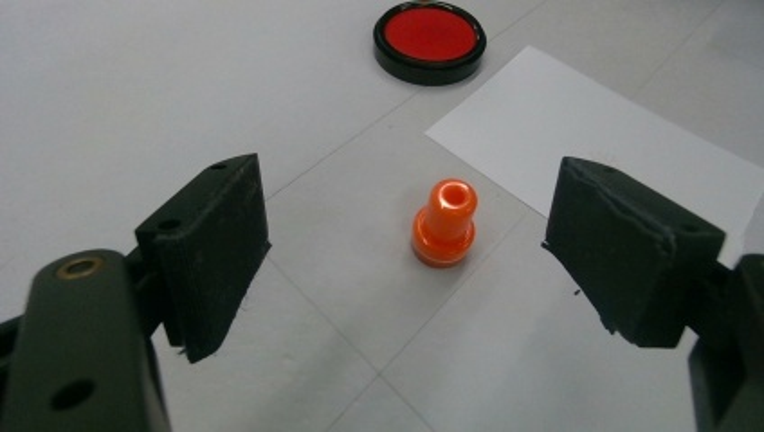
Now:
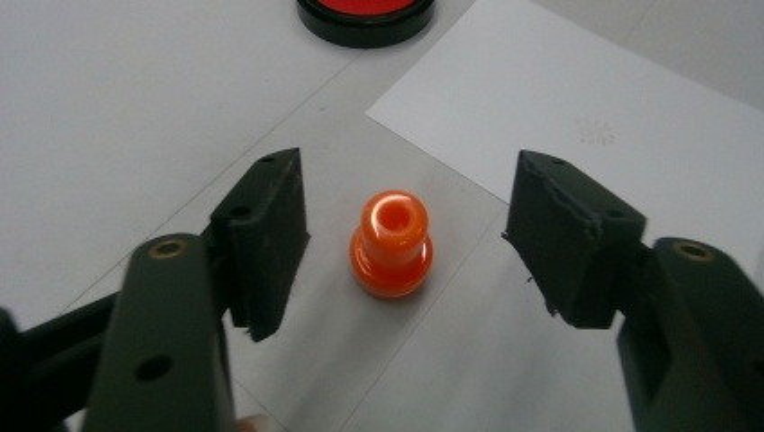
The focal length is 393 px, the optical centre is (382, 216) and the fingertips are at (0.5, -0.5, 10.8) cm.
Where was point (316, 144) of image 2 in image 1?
[385, 152]
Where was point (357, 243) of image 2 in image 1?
[420, 217]
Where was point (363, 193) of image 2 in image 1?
[421, 190]
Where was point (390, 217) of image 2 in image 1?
[451, 195]
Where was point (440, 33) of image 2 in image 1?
[485, 78]
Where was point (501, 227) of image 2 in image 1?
[539, 235]
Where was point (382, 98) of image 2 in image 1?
[438, 122]
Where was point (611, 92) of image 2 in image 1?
[621, 134]
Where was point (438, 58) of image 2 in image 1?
[483, 97]
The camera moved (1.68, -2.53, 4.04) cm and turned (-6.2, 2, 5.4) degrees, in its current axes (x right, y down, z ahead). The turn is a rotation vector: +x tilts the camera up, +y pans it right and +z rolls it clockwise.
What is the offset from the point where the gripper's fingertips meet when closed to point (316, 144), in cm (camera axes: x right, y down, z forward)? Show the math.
Match in image 1: (385, 152)
Lens distortion: small
Corrected for the turn = (385, 152) rotated by (6.2, -2, -5.4) degrees = (363, 108)
Parallax in x = 363 − 316 = 47 px
Pixels from centre = 363 − 382 = -19 px
Depth = (focal length × move right − pixels from centre × move ahead) ÷ parallax = (393 × 1.68 − (-19) × 4.04) ÷ 47 = (660.24 − (-76.76)) ÷ 47 = 737 ÷ 47 = 15.7 cm
Right of the camera = (x − centre x) × depth ÷ focal length = (316 − 382) × 15.7 ÷ 393 = -2.6 cm
Down from the camera = (y − centre y) × depth ÷ focal length = (144 − 216) × 15.7 ÷ 393 = -2.9 cm
From the fingertips = (right, down, depth) − fingertips = (-2.6, -2.9, 15.7) − (0.5, -0.5, 10.8) = (-3.1, -2.4, 4.9) cm
Is that point where the fingertips would close? no
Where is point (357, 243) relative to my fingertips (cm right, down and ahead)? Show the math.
Match in image 1: (420, 217)
Lens distortion: small
Corrected for the turn = (420, 217) rotated by (6.2, -2, -5.4) degrees = (404, 171)
Parallax in y = 171 − 243 = -72 px
Pixels from centre = 171 − 216 = -45 px
Depth = (focal length × move down − pixels from centre × move ahead) ÷ parallax = (393 × (-2.53) − (-45) × 4.04) ÷ (-72) = (-994.29 − (-181.8)) ÷ (-72) = -812.49 ÷ (-72) = 11.3 cm
Right of the camera = (x − centre x) × depth ÷ focal length = (357 − 382) × 11.3 ÷ 393 = -0.7 cm
Down from the camera = (y − centre y) × depth ÷ focal length = (243 − 216) × 11.3 ÷ 393 = 0.8 cm
From the fingertips = (right, down, depth) − fingertips = (-0.7, 0.8, 11.3) − (0.5, -0.5, 10.8) = (-1.2, 1.3, 0.5) cm
Is that point where the fingertips would close? maybe
